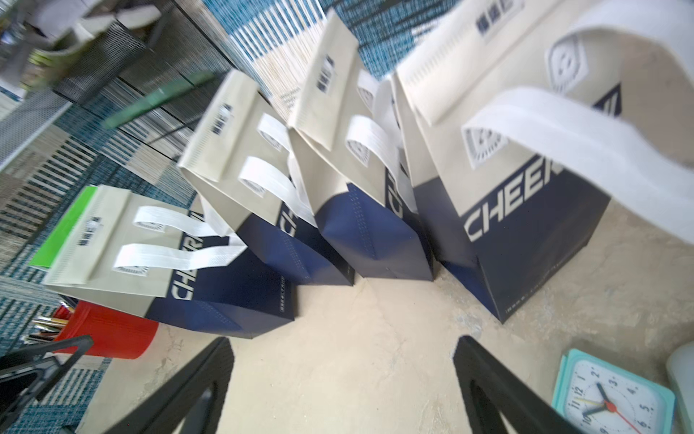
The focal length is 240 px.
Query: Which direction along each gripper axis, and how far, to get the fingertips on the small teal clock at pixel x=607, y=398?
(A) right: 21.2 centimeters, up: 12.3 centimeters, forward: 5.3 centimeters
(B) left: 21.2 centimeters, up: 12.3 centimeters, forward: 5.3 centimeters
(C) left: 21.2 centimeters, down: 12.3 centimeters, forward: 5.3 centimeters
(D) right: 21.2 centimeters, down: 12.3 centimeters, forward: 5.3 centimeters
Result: D
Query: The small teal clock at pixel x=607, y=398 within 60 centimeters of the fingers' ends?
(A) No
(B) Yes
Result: B
